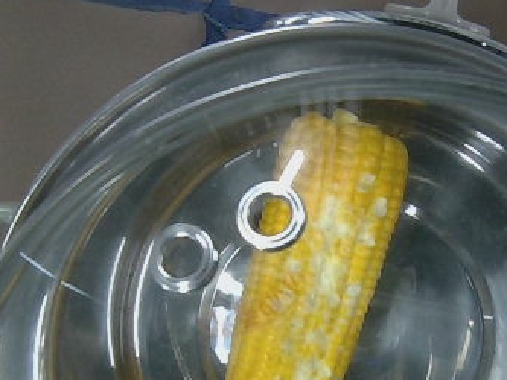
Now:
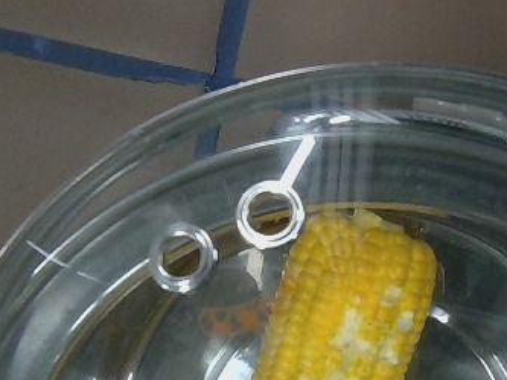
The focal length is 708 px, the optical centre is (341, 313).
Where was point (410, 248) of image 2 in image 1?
[382, 140]
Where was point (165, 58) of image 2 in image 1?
out of view
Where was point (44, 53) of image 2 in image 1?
out of view
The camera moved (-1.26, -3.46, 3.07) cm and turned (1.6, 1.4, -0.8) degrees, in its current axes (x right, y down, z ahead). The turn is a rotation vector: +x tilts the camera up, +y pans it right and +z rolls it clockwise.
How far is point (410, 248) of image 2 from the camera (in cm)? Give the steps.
In image 1: (382, 140)
Lens distortion: small
With the camera's turn undone = (382, 140) rotated by (-1.6, -1.4, 0.8) degrees = (367, 161)
Disparity in y = 161 − 248 = -87 px
Pixels from centre = 161 − 313 = -152 px
Depth = (focal length × move down − pixels from centre × move ahead) / disparity = (708 × (-3.46) − (-152) × 3.07) / (-87) = (-2449.68 − (-466.64)) / (-87) = -1983.04 / (-87) = 22.8 cm
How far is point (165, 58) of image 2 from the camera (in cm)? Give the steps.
In image 1: out of view, so can't triangulate
Depth ≈ 29.8 cm
